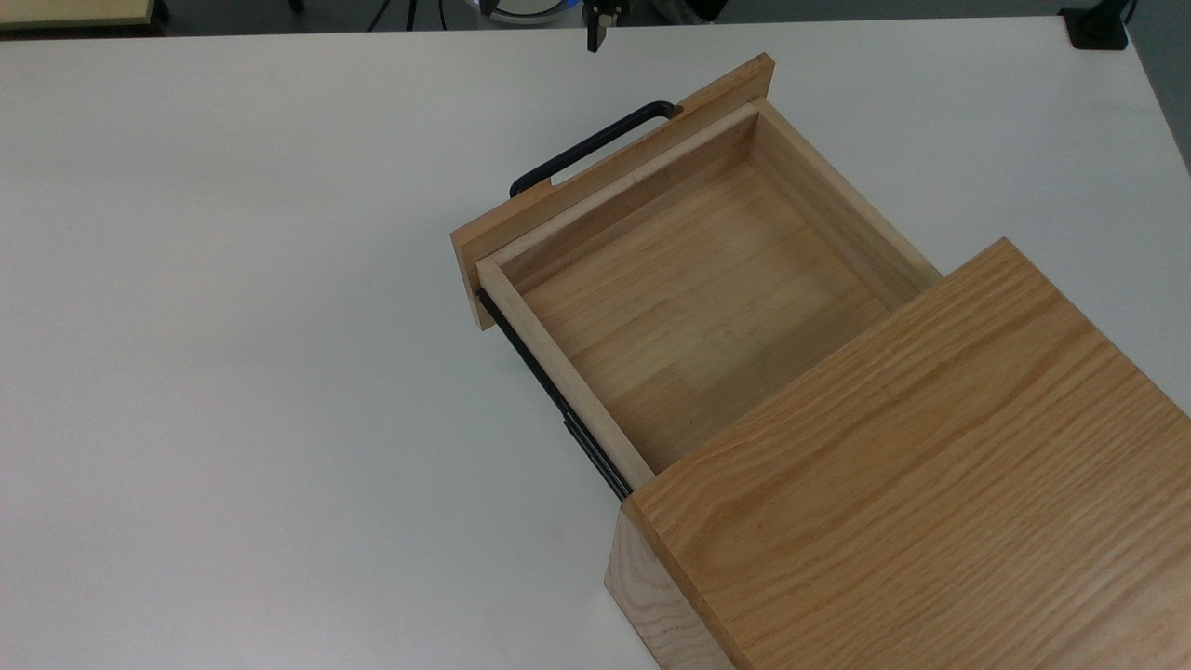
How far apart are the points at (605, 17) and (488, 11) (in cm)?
10.4
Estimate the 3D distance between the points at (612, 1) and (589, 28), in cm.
3.7
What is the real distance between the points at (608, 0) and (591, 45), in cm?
5.0
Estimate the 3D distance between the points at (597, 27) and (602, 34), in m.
0.007
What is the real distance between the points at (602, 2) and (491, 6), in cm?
10.8
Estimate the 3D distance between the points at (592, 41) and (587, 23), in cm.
1.6
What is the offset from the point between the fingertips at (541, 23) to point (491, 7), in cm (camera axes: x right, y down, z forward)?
-4.0, -1.4, 0.4
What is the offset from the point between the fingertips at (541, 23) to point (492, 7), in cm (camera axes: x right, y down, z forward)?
-4.0, -1.5, 0.6
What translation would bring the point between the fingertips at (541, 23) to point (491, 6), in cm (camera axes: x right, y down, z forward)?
-4.0, -1.5, 0.4
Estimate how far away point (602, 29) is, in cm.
62.7
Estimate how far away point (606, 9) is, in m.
0.609
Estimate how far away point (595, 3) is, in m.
0.601
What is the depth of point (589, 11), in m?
0.610
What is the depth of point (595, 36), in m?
0.636
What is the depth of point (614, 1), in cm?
59.3
